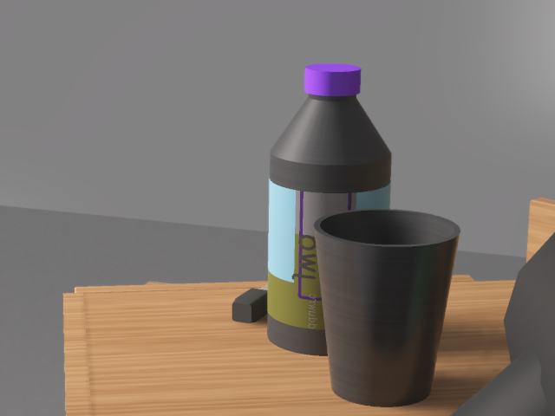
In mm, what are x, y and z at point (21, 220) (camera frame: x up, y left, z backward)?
(-53, 1079, -5888)

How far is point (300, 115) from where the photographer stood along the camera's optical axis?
0.75 m

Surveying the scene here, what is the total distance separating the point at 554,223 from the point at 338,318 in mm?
456

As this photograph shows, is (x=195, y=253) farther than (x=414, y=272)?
Yes

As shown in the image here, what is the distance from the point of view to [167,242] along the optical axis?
5.60m

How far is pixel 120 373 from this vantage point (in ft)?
2.39

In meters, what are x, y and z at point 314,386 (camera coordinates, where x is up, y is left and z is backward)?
(-0.091, -0.019, -0.713)

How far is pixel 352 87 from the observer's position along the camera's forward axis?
0.74 m

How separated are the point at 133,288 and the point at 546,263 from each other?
1.168 ft

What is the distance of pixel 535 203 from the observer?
1.11m

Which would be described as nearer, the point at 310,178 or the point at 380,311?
the point at 380,311

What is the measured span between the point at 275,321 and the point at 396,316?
0.378ft

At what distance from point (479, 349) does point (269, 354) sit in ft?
0.38

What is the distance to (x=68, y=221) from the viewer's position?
5.89 meters

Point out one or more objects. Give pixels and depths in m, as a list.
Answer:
- plug [251, 305]: 0.801 m

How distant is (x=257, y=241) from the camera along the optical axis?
5.63 metres

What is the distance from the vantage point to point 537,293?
1.847ft

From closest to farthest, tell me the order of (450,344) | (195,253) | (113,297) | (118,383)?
(118,383)
(450,344)
(113,297)
(195,253)
